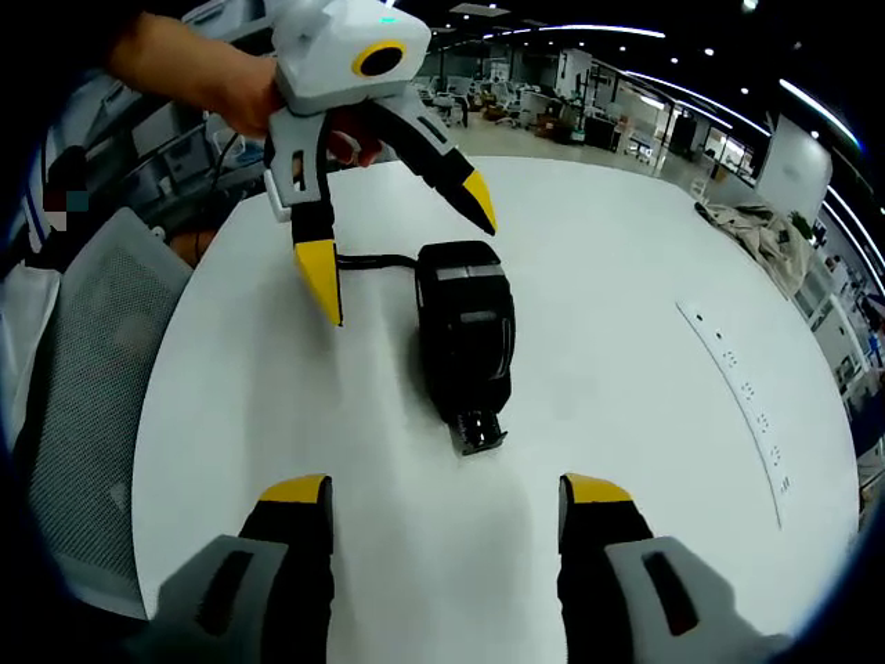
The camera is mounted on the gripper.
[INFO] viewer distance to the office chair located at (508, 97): 143 in
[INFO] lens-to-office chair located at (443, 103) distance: 135 in
